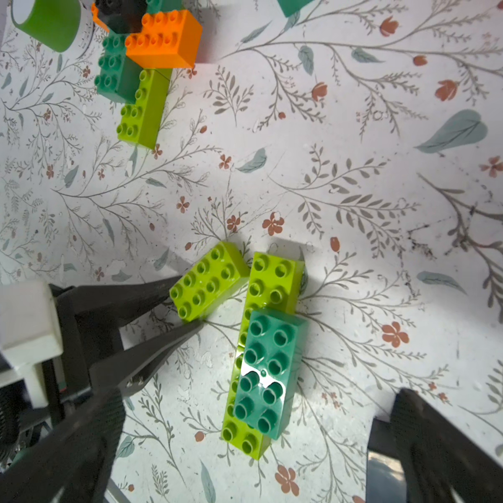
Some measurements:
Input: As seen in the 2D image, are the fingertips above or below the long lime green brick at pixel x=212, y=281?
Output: Below
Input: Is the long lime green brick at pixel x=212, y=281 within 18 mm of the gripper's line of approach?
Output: No
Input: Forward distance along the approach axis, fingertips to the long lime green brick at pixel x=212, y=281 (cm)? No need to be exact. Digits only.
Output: 11
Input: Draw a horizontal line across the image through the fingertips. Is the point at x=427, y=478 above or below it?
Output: Below
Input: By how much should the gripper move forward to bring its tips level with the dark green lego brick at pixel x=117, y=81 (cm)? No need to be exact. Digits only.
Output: 22
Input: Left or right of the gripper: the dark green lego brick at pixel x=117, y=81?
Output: left
